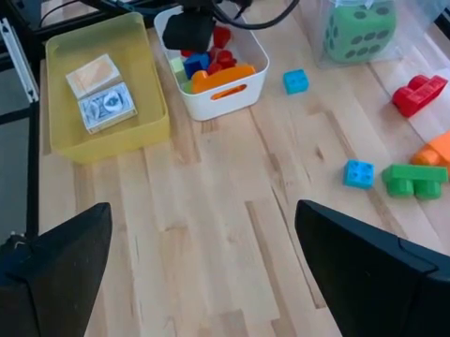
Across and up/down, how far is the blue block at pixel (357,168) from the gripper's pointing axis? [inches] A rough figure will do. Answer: right: 9 in; down: 4 in
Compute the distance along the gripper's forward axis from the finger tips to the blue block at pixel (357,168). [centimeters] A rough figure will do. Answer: 29 cm
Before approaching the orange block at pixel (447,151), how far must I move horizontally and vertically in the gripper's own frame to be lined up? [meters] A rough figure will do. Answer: right: 0.34 m; down: 0.06 m
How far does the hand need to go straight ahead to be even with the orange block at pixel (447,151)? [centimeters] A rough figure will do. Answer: 28 cm
